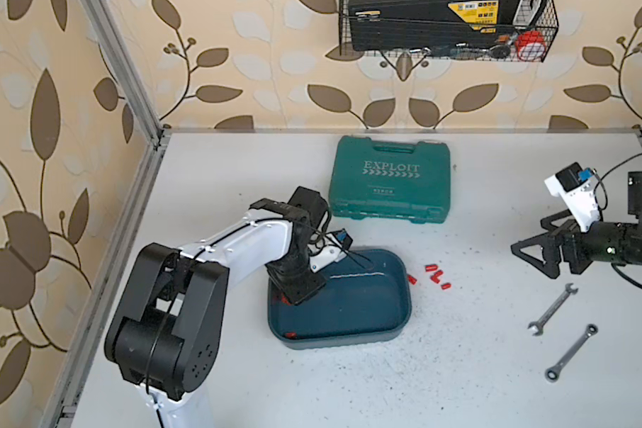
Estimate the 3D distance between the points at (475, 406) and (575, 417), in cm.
16.1
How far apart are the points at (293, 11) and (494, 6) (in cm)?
39.9
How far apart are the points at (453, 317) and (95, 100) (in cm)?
81.7
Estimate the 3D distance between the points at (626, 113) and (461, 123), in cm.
38.6
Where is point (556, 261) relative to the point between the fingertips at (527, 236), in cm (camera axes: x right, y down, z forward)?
1.0, 2.5, -10.1
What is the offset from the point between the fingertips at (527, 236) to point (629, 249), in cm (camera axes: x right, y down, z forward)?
9.4, 0.3, -13.4
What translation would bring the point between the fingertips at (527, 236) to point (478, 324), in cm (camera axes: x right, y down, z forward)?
-5.3, 17.1, 11.5
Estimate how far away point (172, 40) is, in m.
1.08
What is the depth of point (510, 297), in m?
0.97
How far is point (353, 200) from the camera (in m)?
1.04
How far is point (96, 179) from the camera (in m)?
1.01
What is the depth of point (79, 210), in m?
0.98
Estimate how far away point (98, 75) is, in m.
1.06
